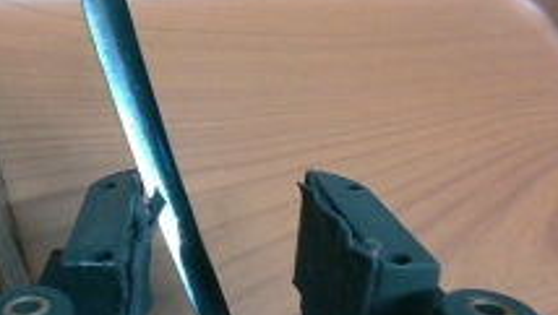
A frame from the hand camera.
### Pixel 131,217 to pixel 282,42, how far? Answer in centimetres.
Close to 12.0 centimetres.

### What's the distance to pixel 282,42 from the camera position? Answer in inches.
Its depth is about 7.5 inches.

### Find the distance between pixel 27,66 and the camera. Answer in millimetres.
Roughly 132 millimetres from the viewpoint.

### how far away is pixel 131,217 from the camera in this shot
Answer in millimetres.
Looks like 83 millimetres.

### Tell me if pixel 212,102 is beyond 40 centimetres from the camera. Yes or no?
No.

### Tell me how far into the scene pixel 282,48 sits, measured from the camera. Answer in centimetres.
Roughly 19.0 centimetres from the viewpoint.

